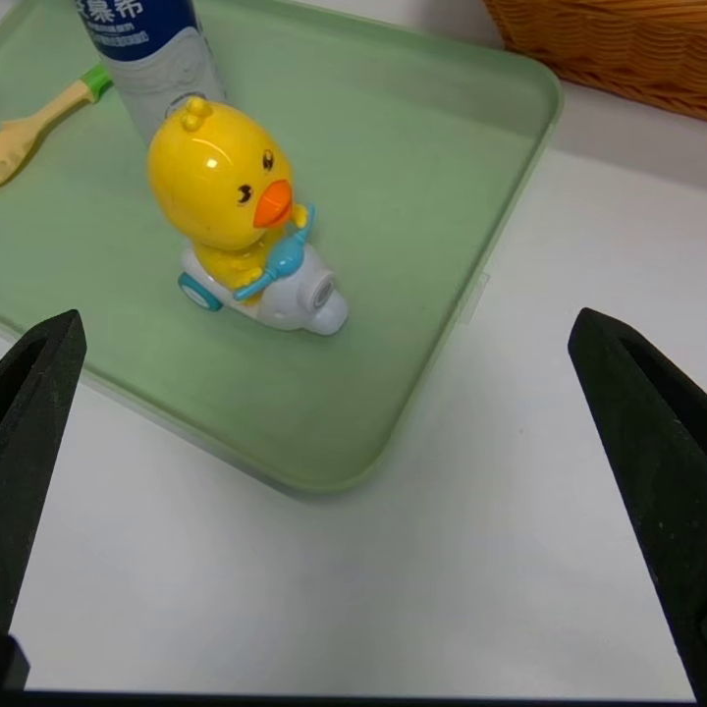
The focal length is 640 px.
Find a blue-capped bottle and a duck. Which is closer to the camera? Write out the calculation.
Blue-capped bottle: pixel (144, 30), depth ≈ 26.4 cm
Duck: pixel (219, 165), depth ≈ 23.2 cm
Compare the depths: 23.2 < 26.4
Answer: duck
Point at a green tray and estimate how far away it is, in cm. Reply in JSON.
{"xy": [407, 116], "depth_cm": 36.1}
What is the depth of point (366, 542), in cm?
27.7
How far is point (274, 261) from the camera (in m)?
0.279
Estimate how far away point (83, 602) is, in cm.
29.1
